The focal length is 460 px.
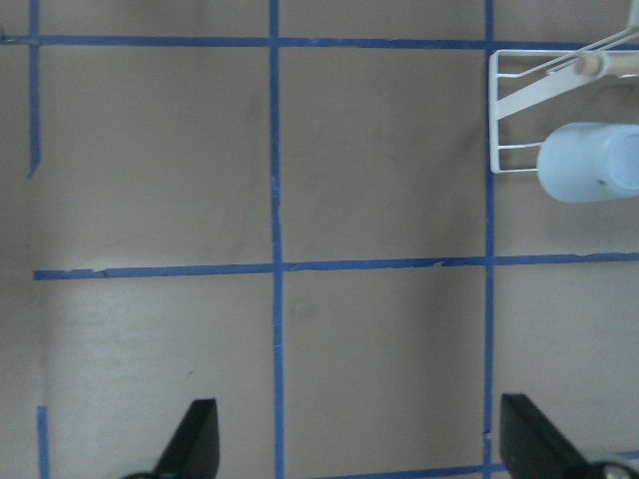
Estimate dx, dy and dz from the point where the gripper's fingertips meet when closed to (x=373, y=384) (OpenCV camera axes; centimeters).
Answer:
(4.6, 10.4, 35.6)

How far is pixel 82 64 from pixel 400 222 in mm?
370

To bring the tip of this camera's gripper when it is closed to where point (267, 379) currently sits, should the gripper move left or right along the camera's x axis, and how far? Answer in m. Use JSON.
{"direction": "left", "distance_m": 0.071}

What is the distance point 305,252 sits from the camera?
0.502 metres

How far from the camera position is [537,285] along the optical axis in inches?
20.86

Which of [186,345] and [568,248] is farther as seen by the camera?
[568,248]

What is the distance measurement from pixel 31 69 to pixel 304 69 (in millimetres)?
277

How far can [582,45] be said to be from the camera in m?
0.522

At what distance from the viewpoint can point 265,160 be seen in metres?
0.494

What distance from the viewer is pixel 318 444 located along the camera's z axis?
51.2 centimetres

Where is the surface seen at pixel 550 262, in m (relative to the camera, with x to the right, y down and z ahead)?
(0.261, 0.027, 0.530)

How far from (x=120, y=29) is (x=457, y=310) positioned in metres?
0.467

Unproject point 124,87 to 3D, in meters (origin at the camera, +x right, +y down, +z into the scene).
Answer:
(-0.203, -0.157, 0.477)

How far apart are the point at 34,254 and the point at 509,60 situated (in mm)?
548

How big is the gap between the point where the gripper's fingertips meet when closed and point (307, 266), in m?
0.345

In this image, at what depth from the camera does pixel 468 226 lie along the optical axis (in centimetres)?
51.9

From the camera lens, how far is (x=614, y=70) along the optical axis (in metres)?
0.344

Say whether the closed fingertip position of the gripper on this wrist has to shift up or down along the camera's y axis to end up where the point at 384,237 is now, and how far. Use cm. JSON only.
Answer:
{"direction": "up", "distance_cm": 6.0}

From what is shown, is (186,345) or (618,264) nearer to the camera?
(186,345)

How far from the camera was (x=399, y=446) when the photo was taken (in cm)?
52.1

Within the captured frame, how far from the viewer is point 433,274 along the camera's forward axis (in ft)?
1.698

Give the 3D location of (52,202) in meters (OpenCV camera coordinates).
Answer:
(-0.276, -0.038, 0.475)

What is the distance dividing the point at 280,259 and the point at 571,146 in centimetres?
29.8

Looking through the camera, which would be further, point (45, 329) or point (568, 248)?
point (568, 248)

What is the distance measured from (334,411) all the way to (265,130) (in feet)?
1.036
